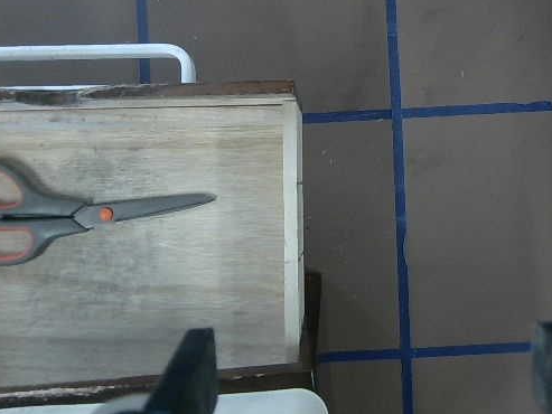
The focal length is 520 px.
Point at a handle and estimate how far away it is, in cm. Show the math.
Pixel: (1, 243)
Edges: (28, 260), (29, 221)
Size in the image = √((29 - 28)² + (260 - 221)²) = 39 px
Physical size ≈ 2.9 cm
Depth = focal length · physical size / size in the image = 520 · 2.9 / 39 = 38.7 cm
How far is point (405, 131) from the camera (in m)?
0.510
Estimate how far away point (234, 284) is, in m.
0.389
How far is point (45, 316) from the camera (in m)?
0.388
